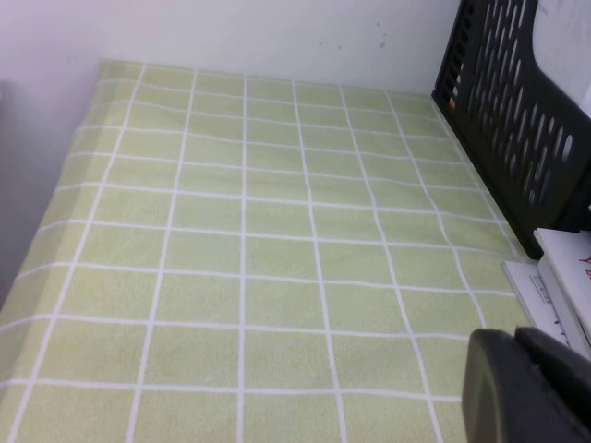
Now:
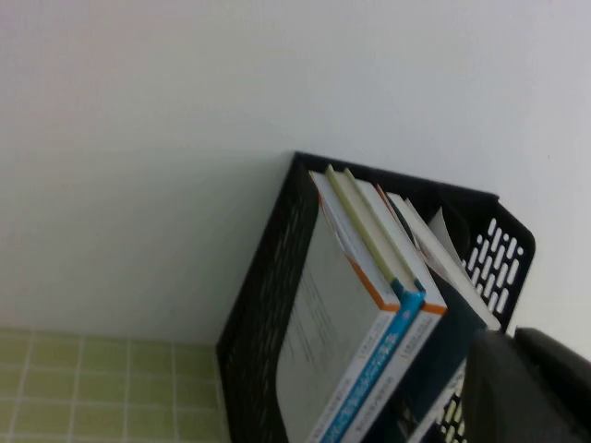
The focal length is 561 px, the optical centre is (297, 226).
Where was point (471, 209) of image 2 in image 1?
out of view
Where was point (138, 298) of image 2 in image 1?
[349, 27]
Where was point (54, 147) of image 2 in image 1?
out of view
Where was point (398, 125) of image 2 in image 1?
out of view
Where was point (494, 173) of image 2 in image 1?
out of view
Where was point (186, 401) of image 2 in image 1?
[412, 130]
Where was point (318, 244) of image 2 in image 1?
out of view
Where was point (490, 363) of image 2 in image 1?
on the gripper
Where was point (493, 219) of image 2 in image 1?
out of view
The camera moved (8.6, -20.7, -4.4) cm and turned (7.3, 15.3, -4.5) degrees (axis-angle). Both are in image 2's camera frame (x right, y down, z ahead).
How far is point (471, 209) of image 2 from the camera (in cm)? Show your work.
Match in image 1: out of view, so can't triangulate
Depth by eye ≈ 63.3 cm
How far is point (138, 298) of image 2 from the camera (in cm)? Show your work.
Match in image 1: (349, 27)
Lens distortion: small
Without the rotation = (349, 27) rotated by (-7.3, -15.3, 4.5) degrees = (211, 102)
Disparity in y = 102 − 298 = -196 px
Pixels from centre = 102 − 226 = -124 px
Depth = (focal length × move down − pixels from centre × move ahead) / disparity = (561 × (-20.7) − (-124) × (-4.4)) / (-196) = (-11612.7 − 545.6) / (-196) = -12158.3 / (-196) = 62.0 cm
